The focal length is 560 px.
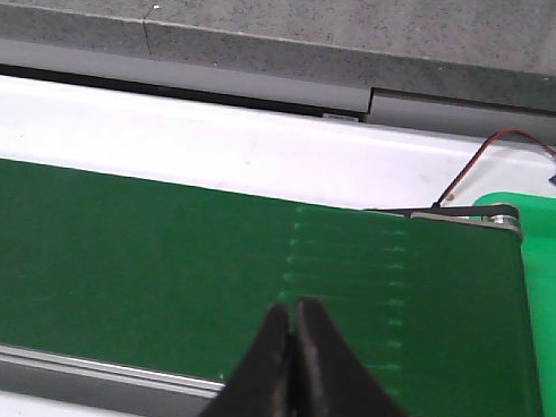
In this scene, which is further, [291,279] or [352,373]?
[291,279]

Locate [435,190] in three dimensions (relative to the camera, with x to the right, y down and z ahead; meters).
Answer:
(0.146, -0.016, 0.514)

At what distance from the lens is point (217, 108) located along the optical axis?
587 millimetres

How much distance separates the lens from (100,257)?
1.242 feet

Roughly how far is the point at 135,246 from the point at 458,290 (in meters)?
0.22

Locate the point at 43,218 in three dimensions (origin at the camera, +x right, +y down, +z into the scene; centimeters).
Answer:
(-16.5, 0.7, 39.9)

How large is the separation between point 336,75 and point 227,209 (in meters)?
0.20

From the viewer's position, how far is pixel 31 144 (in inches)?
21.36

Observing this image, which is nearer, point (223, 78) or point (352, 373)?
point (352, 373)

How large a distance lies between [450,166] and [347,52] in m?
0.15

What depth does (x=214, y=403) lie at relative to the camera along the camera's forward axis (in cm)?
7.7

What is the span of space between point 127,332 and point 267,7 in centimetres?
35.8

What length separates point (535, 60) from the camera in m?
0.50

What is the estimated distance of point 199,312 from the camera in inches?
13.89

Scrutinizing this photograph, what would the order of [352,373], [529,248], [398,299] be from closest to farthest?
[352,373], [398,299], [529,248]

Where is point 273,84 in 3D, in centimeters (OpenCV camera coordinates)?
(-0.5, -12.7, 56.8)

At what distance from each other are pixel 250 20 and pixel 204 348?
33.1cm

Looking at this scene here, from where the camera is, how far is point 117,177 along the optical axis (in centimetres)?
42.7

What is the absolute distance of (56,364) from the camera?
33.6cm

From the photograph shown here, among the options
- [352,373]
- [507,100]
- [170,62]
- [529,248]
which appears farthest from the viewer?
[170,62]

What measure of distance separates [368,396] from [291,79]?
505mm

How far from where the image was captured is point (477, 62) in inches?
19.56

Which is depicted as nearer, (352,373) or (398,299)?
(352,373)
